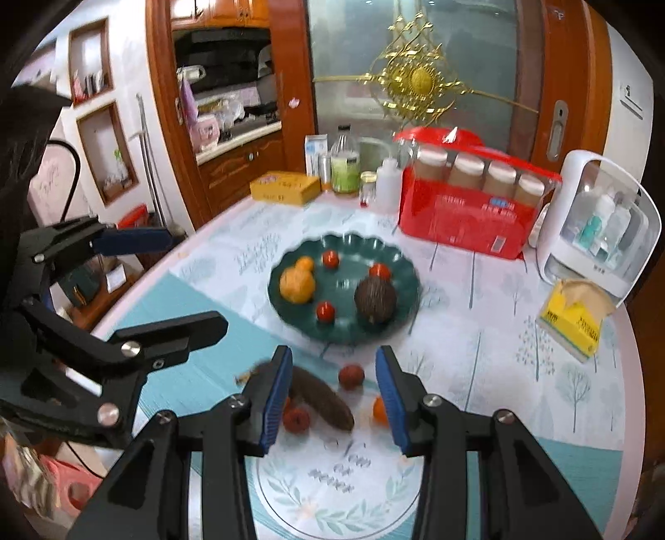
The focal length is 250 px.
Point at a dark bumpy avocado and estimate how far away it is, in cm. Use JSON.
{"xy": [375, 297], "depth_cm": 33.2}
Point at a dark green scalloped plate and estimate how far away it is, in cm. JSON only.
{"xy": [336, 285], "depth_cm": 41.4}
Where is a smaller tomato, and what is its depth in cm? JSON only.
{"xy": [324, 308], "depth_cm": 35.6}
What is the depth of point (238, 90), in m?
1.582
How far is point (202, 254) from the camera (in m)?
0.507
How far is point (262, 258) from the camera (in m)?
0.481
